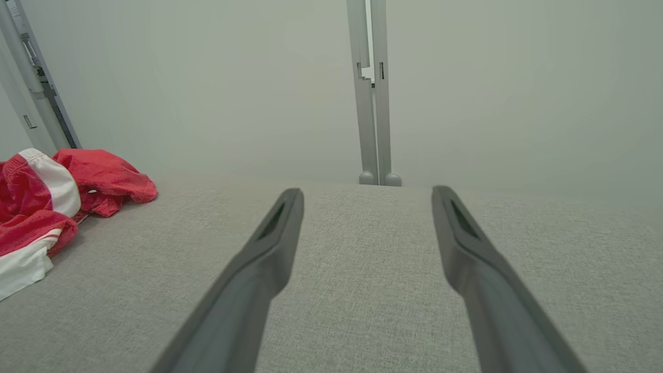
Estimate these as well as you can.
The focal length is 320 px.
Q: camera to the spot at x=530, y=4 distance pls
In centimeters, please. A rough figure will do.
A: Depth: 53 cm.
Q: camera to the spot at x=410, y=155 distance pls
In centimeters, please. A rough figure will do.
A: Depth: 76 cm.
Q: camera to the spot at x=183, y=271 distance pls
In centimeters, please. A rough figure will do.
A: Depth: 35 cm.
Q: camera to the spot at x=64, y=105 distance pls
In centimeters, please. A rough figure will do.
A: Depth: 108 cm.
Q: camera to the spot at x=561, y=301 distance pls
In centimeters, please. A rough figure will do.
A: Depth: 25 cm.
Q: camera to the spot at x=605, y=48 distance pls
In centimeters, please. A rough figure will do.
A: Depth: 52 cm.
